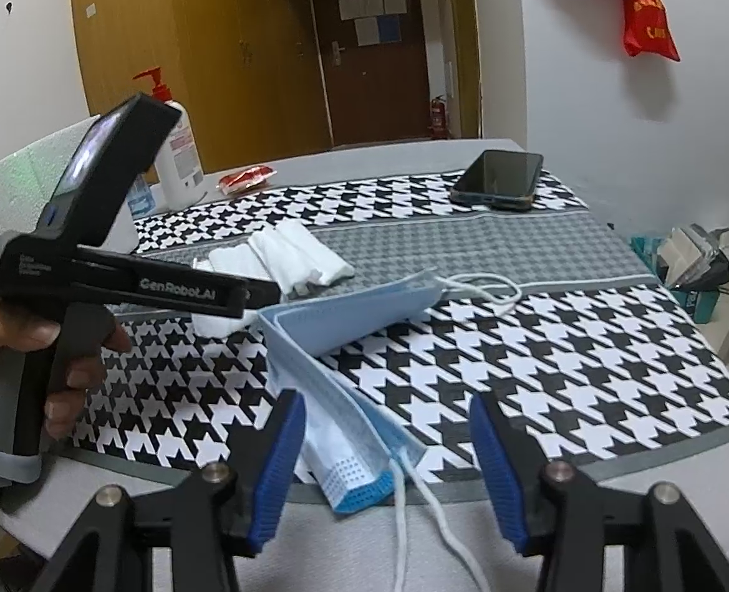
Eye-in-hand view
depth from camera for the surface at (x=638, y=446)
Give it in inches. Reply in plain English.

From the lens, the surface at (x=638, y=446) is about 5 in away.

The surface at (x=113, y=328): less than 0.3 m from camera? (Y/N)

Y

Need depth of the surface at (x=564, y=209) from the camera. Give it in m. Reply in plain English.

The surface at (x=564, y=209) sits 0.31 m from the camera.

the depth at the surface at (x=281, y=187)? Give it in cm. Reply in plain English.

The z-distance from the camera to the surface at (x=281, y=187) is 46 cm.

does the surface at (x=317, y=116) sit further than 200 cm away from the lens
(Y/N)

Y

